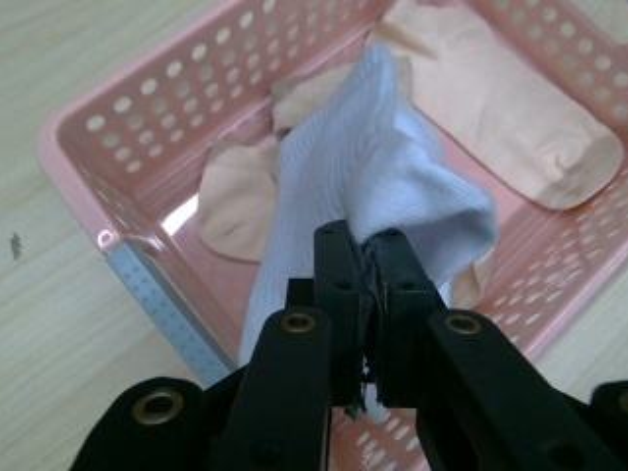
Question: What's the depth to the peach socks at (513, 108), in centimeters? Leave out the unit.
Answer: 28.2

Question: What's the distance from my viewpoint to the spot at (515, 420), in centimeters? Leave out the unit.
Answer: 5.2

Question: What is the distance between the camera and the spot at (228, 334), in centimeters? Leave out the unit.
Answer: 23.7

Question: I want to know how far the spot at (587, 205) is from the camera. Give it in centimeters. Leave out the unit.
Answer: 26.0

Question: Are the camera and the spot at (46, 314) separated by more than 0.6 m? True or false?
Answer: false

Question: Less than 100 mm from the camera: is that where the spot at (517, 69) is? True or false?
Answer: false

